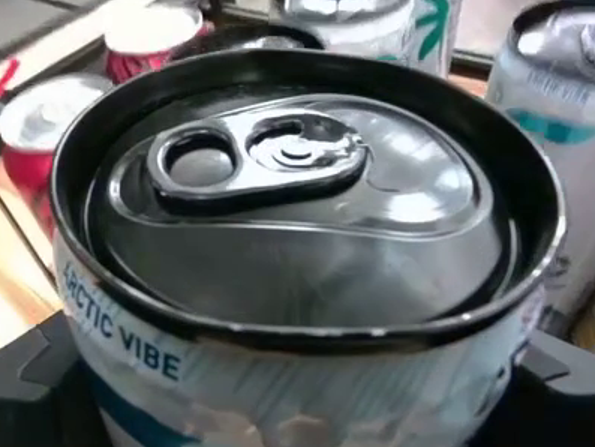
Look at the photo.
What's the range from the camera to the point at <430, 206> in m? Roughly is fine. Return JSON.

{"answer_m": 0.07}

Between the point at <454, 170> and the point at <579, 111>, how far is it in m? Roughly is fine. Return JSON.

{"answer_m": 0.09}

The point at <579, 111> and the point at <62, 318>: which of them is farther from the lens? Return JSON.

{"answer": "point at <579, 111>"}

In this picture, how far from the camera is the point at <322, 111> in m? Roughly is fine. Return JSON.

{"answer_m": 0.08}

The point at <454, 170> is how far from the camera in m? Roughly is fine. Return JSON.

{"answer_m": 0.08}

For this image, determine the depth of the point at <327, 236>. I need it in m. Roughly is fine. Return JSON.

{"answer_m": 0.06}

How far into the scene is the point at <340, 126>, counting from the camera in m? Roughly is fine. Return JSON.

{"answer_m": 0.08}

